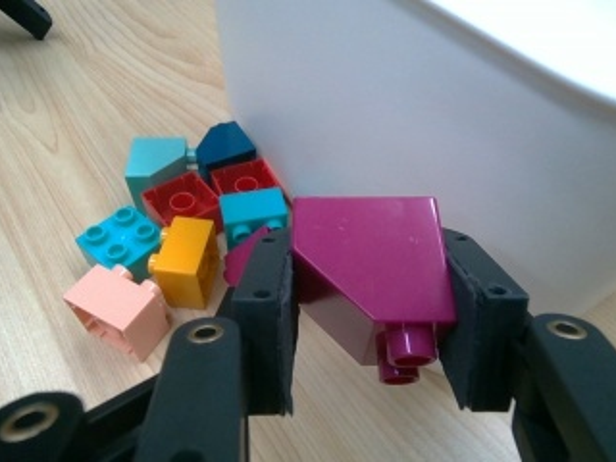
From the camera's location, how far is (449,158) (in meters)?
0.11

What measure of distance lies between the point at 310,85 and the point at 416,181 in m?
0.06

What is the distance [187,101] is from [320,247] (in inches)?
10.35

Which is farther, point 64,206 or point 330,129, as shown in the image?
point 64,206

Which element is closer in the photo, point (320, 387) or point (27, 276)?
point (320, 387)

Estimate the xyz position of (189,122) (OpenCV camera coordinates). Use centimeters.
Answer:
(-8.3, -7.7, 30.0)

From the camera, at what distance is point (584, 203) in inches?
3.56

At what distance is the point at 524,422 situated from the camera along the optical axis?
0.224 ft

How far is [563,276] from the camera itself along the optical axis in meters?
0.11

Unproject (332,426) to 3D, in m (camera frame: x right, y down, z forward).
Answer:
(0.010, 0.083, 0.177)

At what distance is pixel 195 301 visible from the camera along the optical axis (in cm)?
20.0

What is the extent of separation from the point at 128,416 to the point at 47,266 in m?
0.18

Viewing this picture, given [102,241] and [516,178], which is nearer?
[516,178]

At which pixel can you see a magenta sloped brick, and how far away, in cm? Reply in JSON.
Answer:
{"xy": [372, 264], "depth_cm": 8.7}

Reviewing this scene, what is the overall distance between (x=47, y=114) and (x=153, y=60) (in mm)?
96

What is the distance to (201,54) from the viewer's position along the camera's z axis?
359mm

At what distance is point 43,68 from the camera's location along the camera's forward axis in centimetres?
32.8

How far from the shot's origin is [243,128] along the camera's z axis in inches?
10.08
